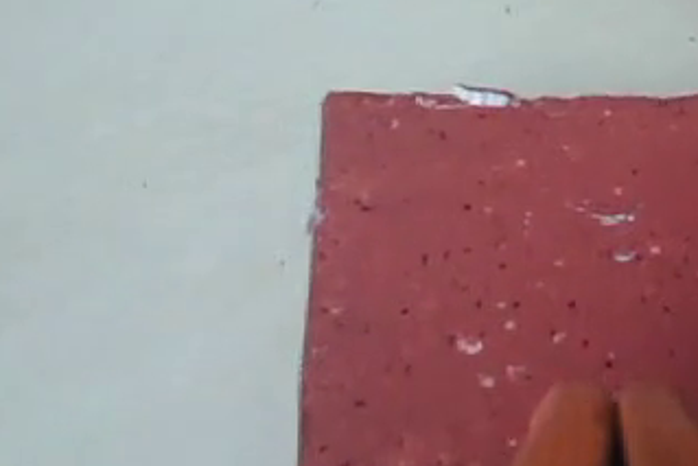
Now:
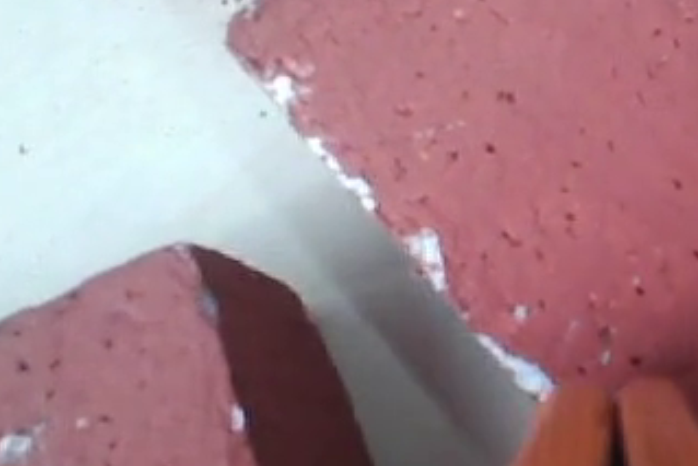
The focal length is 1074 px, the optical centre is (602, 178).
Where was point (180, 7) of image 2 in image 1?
out of view
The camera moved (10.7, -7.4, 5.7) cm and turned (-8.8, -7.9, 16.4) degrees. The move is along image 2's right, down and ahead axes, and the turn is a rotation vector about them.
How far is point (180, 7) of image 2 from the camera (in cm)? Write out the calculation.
Match in image 1: out of view, so can't triangulate
Depth ≈ 21.3 cm
